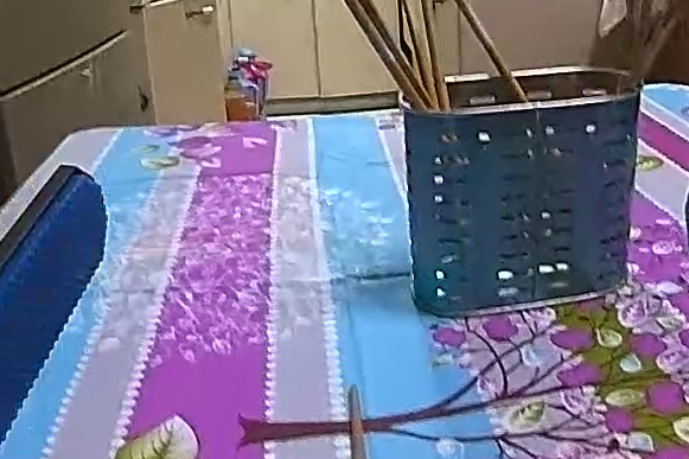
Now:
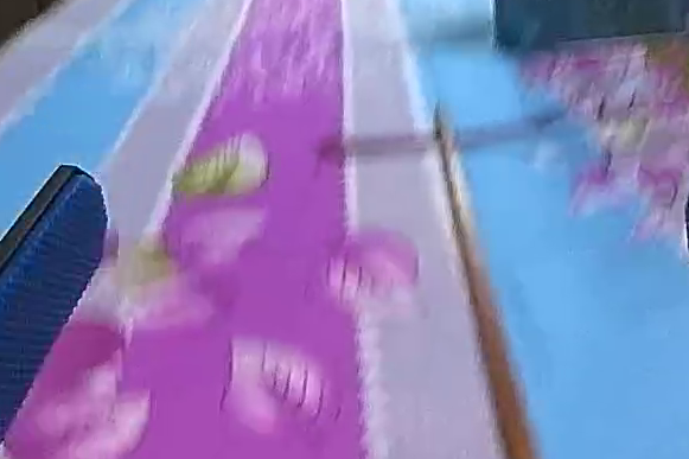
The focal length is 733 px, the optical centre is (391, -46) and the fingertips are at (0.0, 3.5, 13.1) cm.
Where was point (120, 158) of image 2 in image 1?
[69, 418]
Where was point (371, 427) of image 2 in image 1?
out of view
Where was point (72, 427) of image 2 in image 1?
out of view
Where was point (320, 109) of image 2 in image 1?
[248, 370]
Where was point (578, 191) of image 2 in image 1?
out of view
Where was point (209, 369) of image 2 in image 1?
out of view
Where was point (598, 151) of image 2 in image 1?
[496, 439]
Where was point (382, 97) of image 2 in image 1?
[304, 362]
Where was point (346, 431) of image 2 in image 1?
out of view
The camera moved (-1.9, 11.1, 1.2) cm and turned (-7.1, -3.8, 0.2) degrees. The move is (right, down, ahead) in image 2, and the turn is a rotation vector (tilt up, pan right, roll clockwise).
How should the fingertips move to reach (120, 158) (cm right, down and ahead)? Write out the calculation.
Match in image 1: (69, 418)
Lens distortion: too large to triangulate
Depth ≈ 32.6 cm
Right of the camera ≈ -13.1 cm
Down from the camera ≈ 9.8 cm
Offset = (right, down, depth) − fingertips = (-13.1, 9.8, 32.6) − (0.0, 3.5, 13.1) = (-13.1, 6.3, 19.5) cm
Between the fingers? no
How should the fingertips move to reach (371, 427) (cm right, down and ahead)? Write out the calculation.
Match in image 1: out of view, so can't triangulate
Depth ≈ 16.4 cm
Right of the camera ≈ -0.5 cm
Down from the camera ≈ 12.5 cm
Offset = (right, down, depth) − fingertips = (-0.5, 12.5, 16.4) − (0.0, 3.5, 13.1) = (-0.5, 9.0, 3.3) cm
Between the fingers? no
